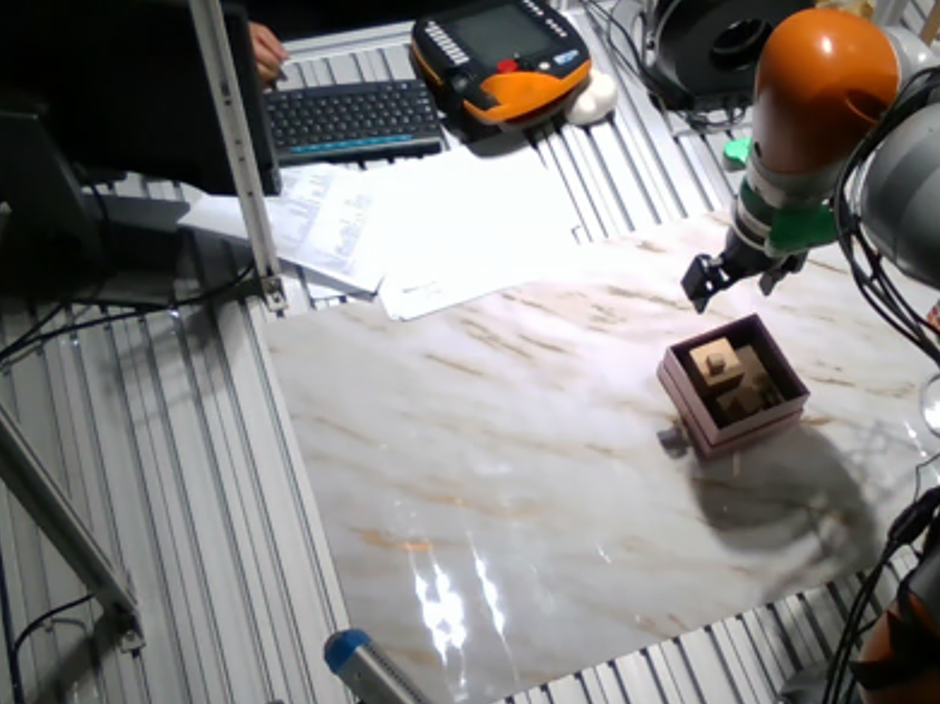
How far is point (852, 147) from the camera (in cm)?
100.3
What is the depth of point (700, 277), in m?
1.24
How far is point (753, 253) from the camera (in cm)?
119.9
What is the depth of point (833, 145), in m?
1.00
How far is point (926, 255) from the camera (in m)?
0.85
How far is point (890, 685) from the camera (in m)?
0.96
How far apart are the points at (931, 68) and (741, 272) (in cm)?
32.5
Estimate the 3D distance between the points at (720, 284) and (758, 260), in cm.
7.3
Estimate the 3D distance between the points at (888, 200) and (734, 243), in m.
0.35
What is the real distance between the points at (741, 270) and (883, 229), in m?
0.37
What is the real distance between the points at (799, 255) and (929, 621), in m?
0.51
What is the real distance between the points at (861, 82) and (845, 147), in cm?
6.8
